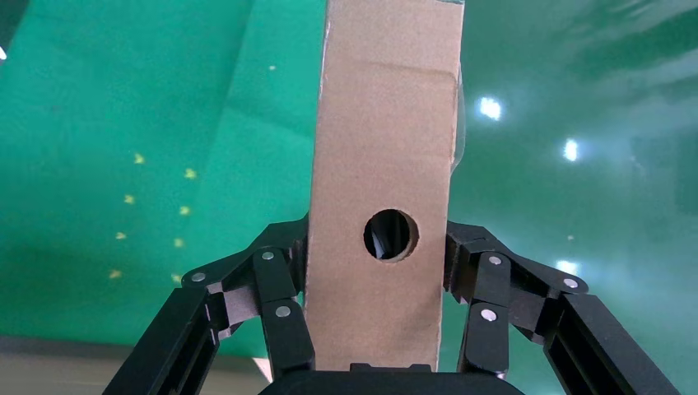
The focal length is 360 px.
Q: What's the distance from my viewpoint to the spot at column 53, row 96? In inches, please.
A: Approx. 18.1 inches
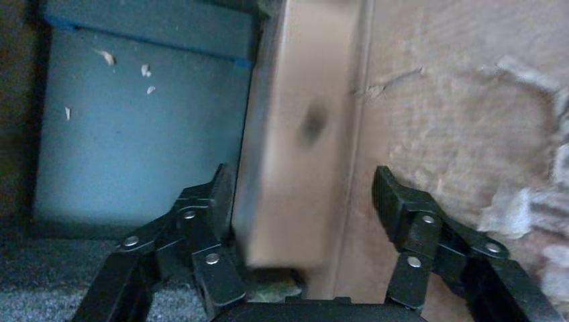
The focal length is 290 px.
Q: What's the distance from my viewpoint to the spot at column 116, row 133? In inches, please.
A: Approx. 11.3 inches
